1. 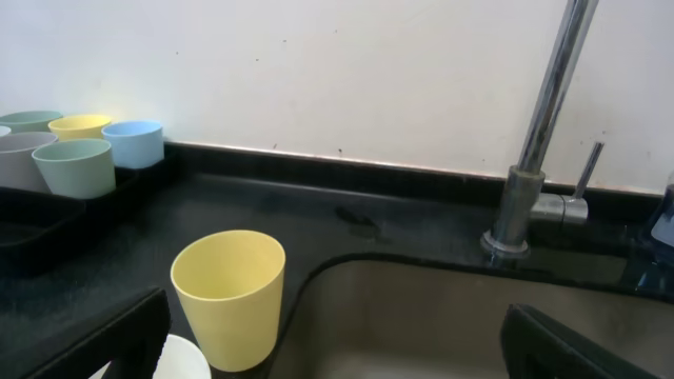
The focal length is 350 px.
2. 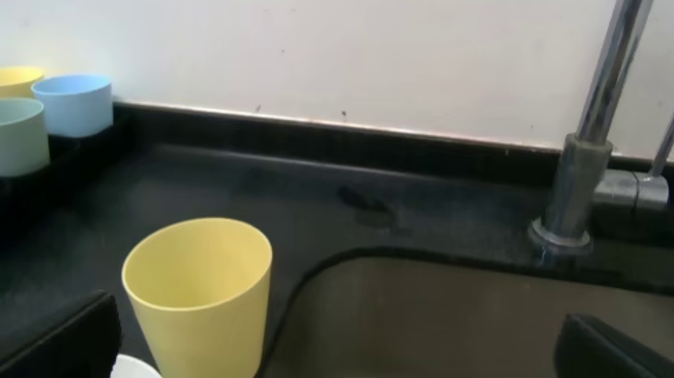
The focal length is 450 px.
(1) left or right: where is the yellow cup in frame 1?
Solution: left
